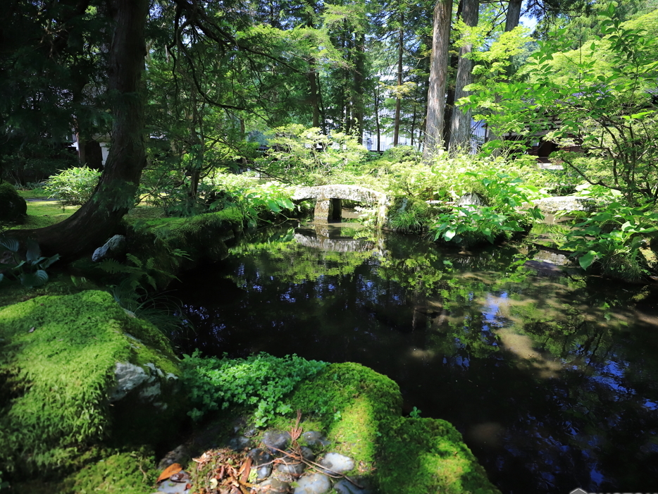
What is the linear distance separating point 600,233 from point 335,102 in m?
20.4

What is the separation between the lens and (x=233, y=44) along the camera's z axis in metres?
4.67

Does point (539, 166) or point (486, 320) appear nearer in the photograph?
point (486, 320)

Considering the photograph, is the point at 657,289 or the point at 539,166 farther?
the point at 539,166

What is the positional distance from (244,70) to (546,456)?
5538 mm

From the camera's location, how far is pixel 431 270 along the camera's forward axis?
248 inches

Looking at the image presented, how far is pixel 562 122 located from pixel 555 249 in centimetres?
365

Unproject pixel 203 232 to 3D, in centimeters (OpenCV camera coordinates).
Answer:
(-227, -26, 646)

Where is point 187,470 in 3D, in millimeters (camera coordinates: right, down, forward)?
(-723, 1145, 1824)

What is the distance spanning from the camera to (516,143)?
4.99 metres

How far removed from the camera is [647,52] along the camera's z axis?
393 centimetres

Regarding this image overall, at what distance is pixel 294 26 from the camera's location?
58.8ft

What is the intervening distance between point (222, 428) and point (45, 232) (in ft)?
10.8

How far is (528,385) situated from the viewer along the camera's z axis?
9.93 ft

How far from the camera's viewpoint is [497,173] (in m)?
7.80

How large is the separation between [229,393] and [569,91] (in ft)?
16.0

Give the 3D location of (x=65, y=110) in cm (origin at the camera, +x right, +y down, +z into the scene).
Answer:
(-194, -100, 266)

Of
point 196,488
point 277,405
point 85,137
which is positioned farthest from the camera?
point 85,137

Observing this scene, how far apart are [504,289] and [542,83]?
2.82 m

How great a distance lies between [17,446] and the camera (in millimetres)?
1555

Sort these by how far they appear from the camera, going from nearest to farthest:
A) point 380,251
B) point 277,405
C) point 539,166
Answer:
point 277,405 → point 380,251 → point 539,166

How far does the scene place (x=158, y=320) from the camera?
151 inches

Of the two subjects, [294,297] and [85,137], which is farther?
[294,297]
